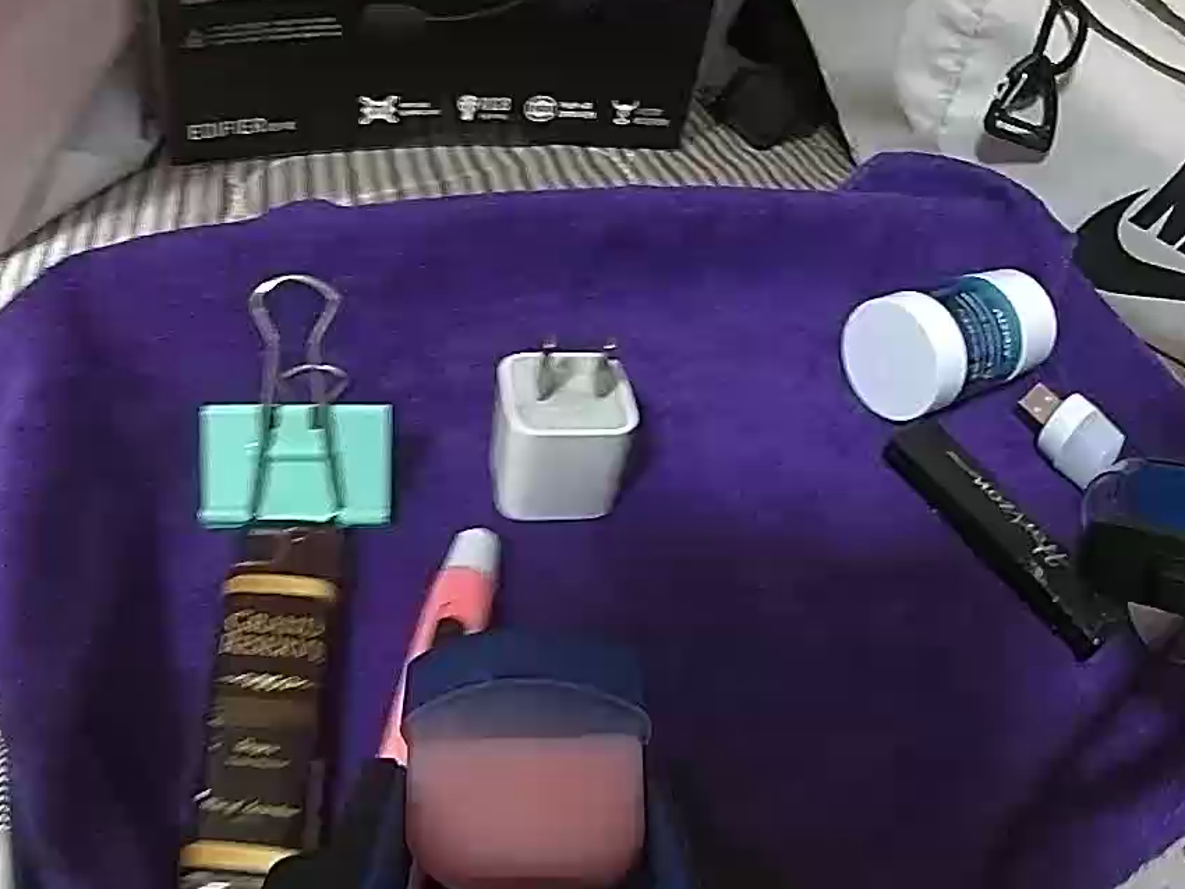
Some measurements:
Q: Does the white charger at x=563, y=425 have a width smaller than 0.6 inches?
A: no
Q: Toward which side of the image, left or right, must the green binder clip move to be horizontally centred?
A: right
Q: which way should the purple towel at x=858, y=696 move sideways to be horizontally centered in the image? one word please.
A: left
Q: Given the green binder clip, is the purple towel at x=858, y=696 down or up from it in the picture?
A: down
Q: From the camera's view, to reach the white charger, which way must the green binder clip travel horizontally?
A: right
